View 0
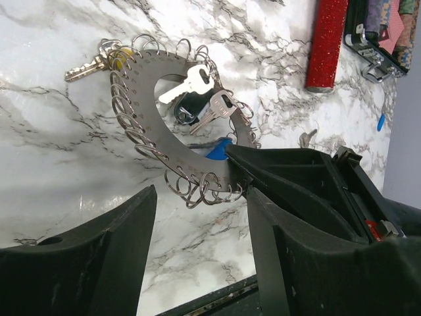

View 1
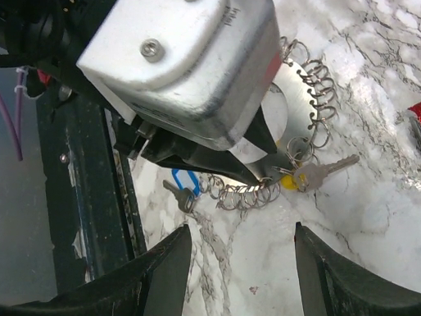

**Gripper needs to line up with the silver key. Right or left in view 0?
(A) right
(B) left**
(B) left

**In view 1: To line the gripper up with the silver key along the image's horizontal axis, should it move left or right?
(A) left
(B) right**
(B) right

